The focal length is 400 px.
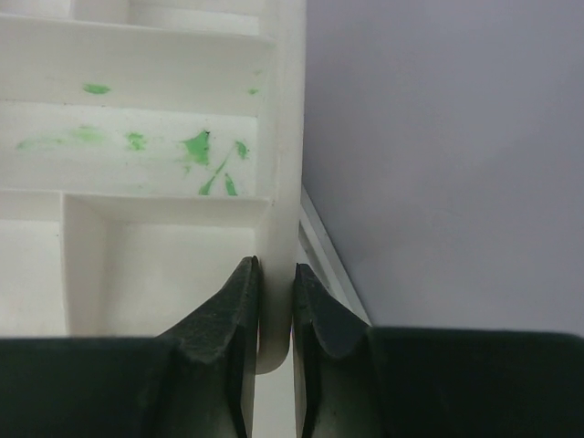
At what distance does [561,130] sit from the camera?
18.4 cm

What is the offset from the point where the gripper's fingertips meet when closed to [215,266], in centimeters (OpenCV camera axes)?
(-2.4, 0.1, 0.9)

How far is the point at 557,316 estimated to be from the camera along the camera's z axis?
0.220 meters

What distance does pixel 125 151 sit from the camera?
17.1 cm

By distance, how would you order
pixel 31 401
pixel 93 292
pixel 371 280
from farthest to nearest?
pixel 371 280, pixel 93 292, pixel 31 401

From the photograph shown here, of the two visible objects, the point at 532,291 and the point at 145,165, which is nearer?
the point at 145,165

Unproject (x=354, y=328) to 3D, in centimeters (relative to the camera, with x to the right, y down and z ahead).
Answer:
(1.3, 2.3, 8.3)

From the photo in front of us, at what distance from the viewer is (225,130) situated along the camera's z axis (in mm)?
177

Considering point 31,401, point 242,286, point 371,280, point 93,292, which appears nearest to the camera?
point 31,401

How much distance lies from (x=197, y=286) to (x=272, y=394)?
24.0cm

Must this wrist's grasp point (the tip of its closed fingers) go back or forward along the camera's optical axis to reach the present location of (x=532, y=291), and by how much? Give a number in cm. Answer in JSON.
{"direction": "forward", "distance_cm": 8.1}

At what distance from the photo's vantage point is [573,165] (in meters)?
0.183

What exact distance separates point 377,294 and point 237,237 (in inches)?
10.32

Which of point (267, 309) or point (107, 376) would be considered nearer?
point (107, 376)

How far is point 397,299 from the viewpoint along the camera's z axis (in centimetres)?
36.5

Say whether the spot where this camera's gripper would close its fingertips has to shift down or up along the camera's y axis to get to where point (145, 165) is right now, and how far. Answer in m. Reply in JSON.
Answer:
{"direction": "up", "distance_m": 0.041}

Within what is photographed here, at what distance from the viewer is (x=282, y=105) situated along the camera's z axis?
13.5 cm

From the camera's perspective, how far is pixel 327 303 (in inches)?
3.87

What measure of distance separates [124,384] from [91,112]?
0.174 meters

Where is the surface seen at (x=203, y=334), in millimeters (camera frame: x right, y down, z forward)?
(-17, 23, 78)

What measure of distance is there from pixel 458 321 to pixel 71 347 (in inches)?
12.33

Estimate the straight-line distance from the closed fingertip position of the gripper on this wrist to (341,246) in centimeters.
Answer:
28.3

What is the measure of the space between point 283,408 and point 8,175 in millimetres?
292

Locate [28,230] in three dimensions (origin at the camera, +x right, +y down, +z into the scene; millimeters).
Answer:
(-112, 5, 164)

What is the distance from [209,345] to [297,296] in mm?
40

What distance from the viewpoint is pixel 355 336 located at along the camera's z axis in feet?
0.256

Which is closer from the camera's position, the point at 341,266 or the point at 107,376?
the point at 107,376
